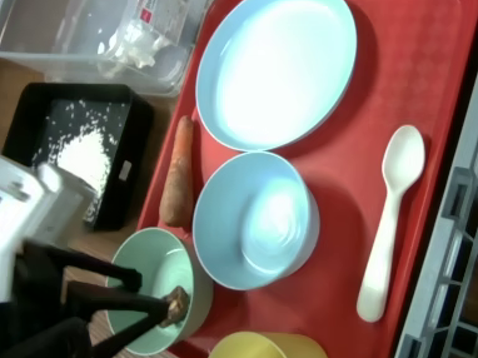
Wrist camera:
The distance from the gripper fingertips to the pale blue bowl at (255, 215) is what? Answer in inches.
11.8 inches
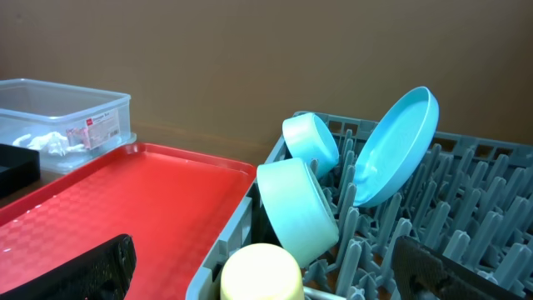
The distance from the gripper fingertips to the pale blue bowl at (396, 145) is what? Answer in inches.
14.5 inches
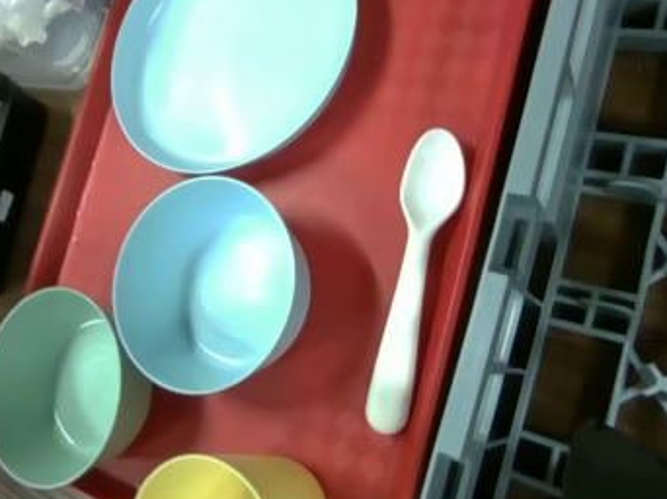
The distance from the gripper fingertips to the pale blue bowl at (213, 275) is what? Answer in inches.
11.8 inches
